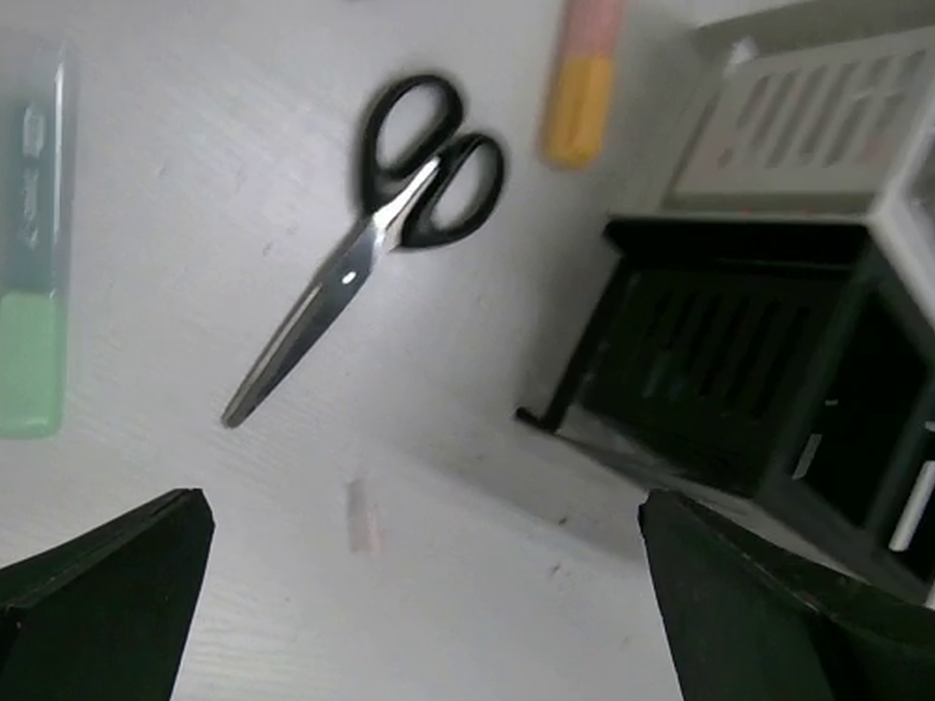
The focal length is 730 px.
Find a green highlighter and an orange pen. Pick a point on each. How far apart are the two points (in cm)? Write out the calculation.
Green highlighter: pixel (28, 69), depth ≈ 20.4 cm
Orange pen: pixel (583, 92), depth ≈ 30.8 cm
Offset across the image ≈ 18.0 cm
Depth offset = 30.8 - 20.4 = 10.4 cm
Distance = √(offset across the image² + depth offset²) = √(18.0² + 10.4²) = 20.8 cm
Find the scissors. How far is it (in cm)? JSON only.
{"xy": [401, 191], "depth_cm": 28.2}
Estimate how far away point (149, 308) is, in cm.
24.5
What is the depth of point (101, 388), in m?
0.24
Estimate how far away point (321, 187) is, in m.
0.27
